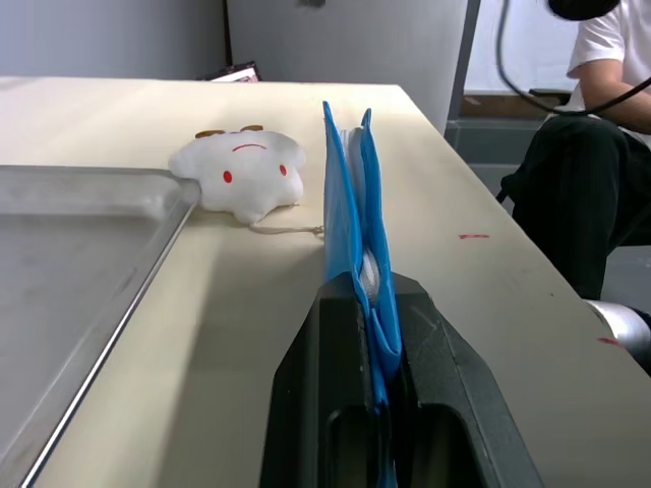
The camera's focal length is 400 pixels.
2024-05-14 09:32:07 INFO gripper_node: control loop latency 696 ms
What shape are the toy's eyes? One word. Oval
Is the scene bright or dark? Brightly lit
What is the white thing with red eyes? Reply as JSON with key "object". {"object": "plush toy"}
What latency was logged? 696 ms
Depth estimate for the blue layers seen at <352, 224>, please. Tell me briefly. 9.2 centimetres.
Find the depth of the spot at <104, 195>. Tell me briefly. Depth: 28.3 centimetres.
